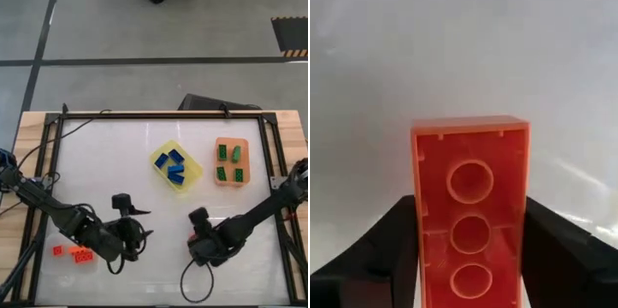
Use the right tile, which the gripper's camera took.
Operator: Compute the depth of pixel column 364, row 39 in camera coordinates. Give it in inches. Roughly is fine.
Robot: The camera is 4 inches from pixel column 364, row 39.
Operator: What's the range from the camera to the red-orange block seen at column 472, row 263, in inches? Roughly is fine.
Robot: That's 3 inches.
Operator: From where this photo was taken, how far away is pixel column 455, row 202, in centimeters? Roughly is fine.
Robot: I'd estimate 9 centimeters.
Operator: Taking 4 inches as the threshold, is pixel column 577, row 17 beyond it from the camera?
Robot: Yes.
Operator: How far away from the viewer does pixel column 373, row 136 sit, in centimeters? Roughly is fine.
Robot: I'd say 12 centimeters.
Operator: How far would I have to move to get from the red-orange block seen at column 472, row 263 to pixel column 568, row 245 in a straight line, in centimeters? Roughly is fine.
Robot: approx 3 centimeters
